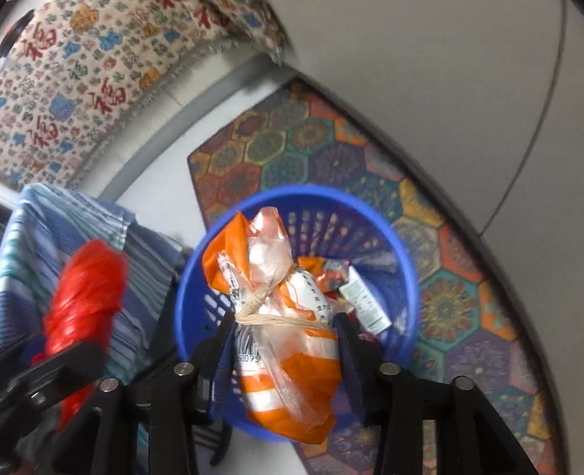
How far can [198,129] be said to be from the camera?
0.869 m

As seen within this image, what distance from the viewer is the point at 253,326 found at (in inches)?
4.22

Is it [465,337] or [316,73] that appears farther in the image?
[316,73]

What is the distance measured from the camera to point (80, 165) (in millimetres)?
706

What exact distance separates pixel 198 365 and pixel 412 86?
13.50 inches

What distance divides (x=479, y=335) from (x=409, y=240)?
0.229 metres

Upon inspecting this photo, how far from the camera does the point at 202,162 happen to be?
779 millimetres

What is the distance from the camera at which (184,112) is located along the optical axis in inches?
32.48

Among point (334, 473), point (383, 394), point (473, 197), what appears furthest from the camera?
point (334, 473)

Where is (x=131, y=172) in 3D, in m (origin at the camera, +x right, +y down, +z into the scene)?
(-0.656, -0.280, 0.894)

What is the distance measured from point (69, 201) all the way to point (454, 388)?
1.720 ft

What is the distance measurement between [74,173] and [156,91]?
1.487 feet

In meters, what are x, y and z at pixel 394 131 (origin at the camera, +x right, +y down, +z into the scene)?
(0.175, -0.182, 0.391)

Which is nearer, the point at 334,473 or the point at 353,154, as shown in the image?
the point at 334,473

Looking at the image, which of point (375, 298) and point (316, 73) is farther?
point (316, 73)

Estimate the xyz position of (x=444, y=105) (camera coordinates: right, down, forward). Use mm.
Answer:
(169, -148, 223)

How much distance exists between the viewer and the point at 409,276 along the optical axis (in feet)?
0.647

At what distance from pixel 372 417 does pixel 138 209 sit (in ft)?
3.292

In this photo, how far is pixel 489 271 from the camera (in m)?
0.375

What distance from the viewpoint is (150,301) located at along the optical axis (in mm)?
403

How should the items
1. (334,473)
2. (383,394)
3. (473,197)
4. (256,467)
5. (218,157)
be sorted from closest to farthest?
1. (383,394)
2. (473,197)
3. (334,473)
4. (256,467)
5. (218,157)

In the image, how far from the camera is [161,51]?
57.9 cm

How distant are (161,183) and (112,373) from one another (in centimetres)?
74.4
